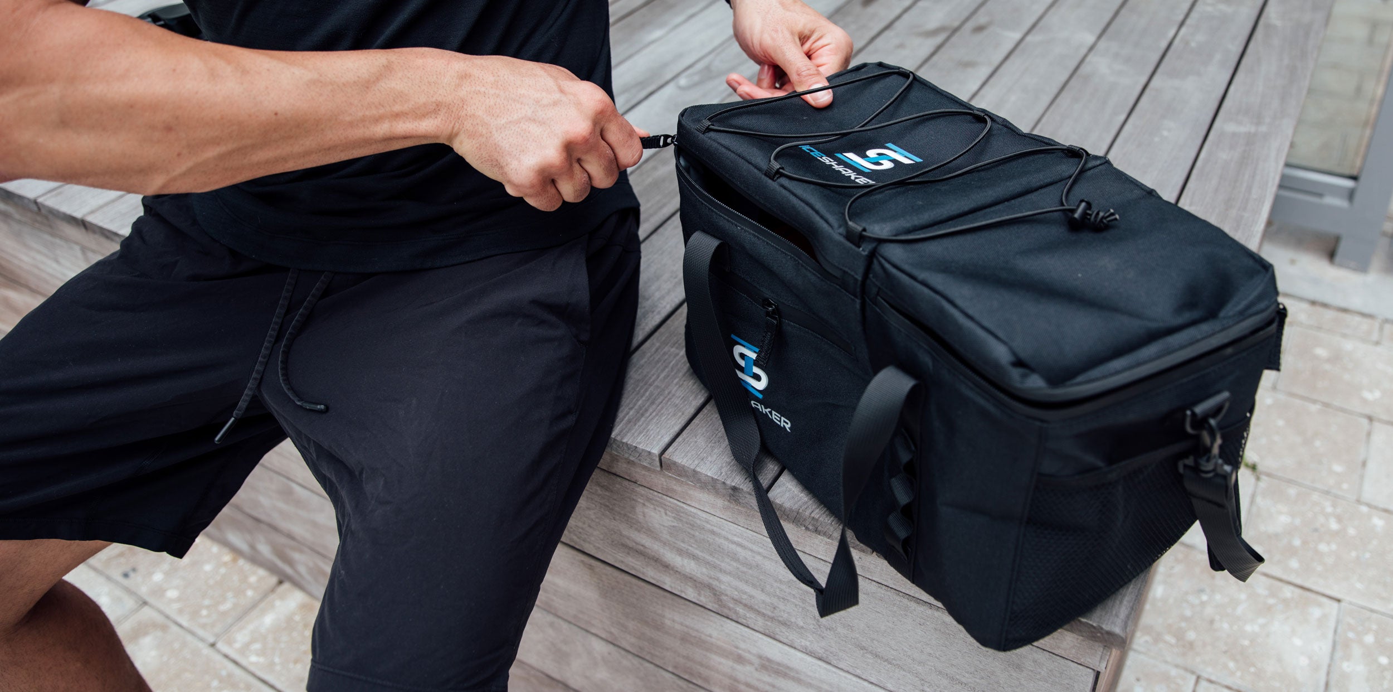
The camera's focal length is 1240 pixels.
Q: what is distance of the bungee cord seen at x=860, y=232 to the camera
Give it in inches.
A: That's 27.5 inches.
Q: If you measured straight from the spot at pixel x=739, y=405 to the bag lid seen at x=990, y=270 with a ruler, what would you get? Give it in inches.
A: I get 9.4 inches.
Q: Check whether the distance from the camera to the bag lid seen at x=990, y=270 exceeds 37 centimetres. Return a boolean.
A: True
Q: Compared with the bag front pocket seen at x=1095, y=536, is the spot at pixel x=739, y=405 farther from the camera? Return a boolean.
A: True
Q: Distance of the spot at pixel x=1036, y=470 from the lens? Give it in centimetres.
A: It's roughly 63.6 centimetres from the lens.
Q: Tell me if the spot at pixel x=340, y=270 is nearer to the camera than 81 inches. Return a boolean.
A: True
